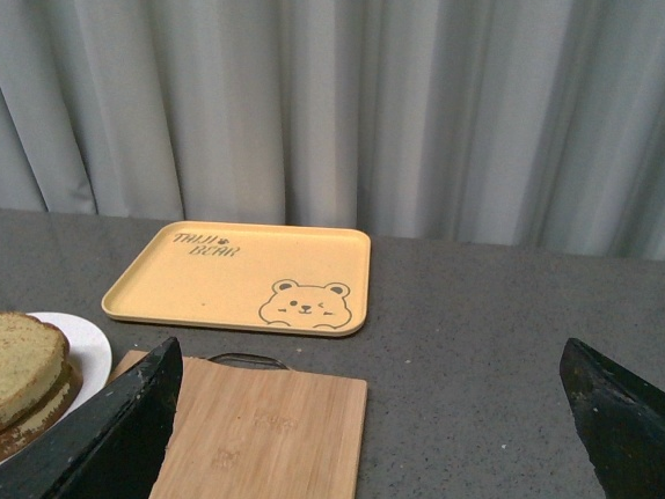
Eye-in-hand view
farther from viewpoint the spot at [262, 166] vs the spot at [510, 345]	spot at [262, 166]
the spot at [391, 193] minus the spot at [430, 351] depth (mm)	211
the spot at [424, 491] depth estimate (mm)	358
